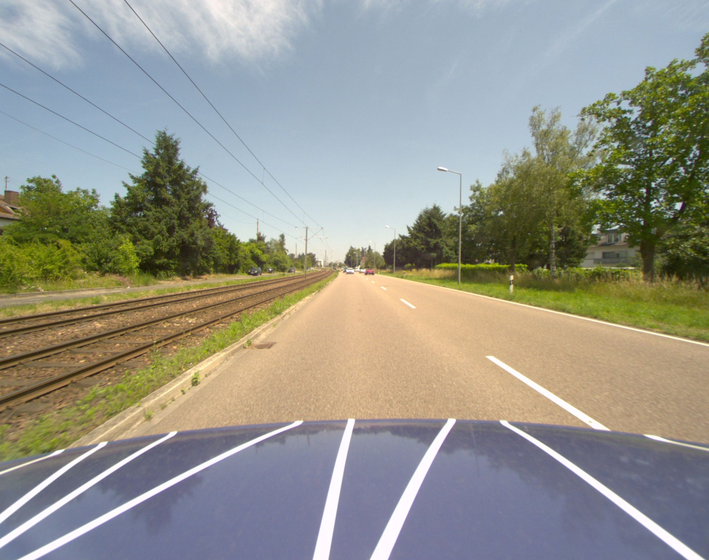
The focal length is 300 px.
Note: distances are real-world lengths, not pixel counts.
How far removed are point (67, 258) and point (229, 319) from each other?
55.4 feet

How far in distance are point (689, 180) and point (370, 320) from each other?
1718cm

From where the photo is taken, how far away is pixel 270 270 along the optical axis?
66.5m

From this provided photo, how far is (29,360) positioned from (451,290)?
18914 millimetres

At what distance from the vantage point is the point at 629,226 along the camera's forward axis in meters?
14.4

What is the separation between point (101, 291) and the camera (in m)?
19.1

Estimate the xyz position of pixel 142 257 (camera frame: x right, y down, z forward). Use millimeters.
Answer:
(-19442, -2056, 26933)

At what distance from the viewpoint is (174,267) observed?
29.1 m

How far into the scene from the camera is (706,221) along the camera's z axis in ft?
46.2

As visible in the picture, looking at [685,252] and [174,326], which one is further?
[685,252]

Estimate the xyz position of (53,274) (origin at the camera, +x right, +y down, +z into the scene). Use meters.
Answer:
(-17.42, -0.34, 16.99)

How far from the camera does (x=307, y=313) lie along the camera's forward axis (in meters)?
11.2

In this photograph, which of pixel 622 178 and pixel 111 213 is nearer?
pixel 622 178

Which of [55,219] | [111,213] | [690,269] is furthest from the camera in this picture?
[111,213]

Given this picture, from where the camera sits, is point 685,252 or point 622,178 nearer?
point 622,178

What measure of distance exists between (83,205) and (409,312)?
3722cm

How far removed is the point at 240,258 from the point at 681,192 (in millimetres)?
45128

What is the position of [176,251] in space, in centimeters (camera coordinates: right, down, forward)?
(-1755, -284, 2896)

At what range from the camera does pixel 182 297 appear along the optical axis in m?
15.2

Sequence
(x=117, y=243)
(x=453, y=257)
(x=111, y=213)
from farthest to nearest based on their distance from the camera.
(x=453, y=257) → (x=111, y=213) → (x=117, y=243)

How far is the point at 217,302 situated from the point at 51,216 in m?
27.4

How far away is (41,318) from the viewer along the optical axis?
8.91 meters

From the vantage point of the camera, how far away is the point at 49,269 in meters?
17.0
